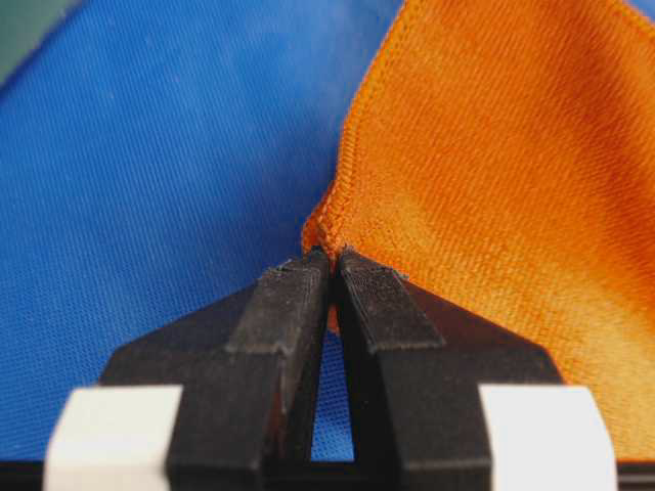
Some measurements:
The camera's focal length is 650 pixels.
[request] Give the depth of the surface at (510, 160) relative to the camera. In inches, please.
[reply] 8.2
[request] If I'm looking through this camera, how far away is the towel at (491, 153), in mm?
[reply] 208
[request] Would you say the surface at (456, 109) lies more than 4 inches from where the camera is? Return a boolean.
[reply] true
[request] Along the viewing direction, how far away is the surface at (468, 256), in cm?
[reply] 19.8
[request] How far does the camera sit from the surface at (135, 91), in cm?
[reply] 23.0
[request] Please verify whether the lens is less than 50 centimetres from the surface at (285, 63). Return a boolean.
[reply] true
